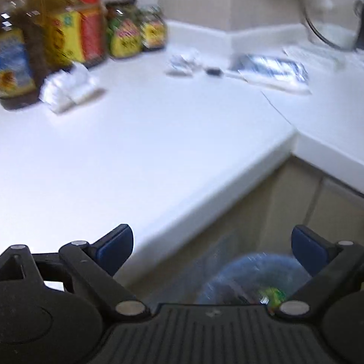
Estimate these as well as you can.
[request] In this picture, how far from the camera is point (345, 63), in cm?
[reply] 48.8 centimeters.
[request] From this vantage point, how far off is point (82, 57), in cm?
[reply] 46.3 centimeters.
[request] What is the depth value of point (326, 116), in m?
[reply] 0.340 meters.
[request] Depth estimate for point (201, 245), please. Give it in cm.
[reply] 33.8 centimeters.
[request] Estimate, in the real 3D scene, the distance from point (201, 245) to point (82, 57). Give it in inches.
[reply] 15.5 inches.
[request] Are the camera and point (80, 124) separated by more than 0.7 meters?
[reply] No.
